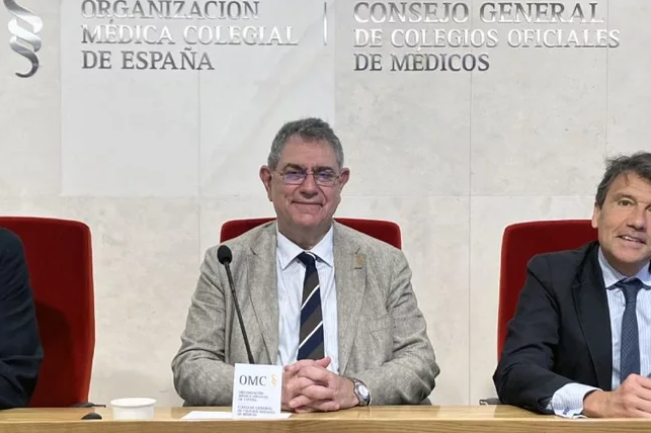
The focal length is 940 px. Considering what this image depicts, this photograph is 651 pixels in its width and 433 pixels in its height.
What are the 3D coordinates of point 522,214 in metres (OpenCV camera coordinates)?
(0.82, 0.00, 3.91)

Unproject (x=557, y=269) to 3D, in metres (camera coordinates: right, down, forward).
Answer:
(0.61, 0.14, 2.48)

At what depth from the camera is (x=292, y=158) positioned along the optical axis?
2.64m

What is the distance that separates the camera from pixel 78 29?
3793 mm

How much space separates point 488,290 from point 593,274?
4.88 feet

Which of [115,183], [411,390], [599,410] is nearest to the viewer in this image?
[599,410]

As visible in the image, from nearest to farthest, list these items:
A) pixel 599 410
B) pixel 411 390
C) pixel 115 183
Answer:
pixel 599 410 → pixel 411 390 → pixel 115 183

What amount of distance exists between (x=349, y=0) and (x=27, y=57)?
4.33 ft

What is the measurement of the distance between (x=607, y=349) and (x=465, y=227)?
5.15ft

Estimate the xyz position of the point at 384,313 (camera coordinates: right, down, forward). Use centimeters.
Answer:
(16, 27, 262)

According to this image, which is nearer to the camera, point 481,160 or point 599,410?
point 599,410

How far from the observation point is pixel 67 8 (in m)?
3.79

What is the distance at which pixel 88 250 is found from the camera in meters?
2.84

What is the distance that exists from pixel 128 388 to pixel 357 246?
1.59 m

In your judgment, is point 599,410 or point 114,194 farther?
point 114,194

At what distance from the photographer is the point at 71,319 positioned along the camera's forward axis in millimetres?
2790

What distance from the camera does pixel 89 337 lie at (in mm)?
2816

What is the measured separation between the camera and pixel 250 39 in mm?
3835

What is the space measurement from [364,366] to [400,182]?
4.80ft

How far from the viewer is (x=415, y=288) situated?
3.92m

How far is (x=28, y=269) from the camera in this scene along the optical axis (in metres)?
2.71

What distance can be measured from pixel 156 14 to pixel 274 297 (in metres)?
1.68
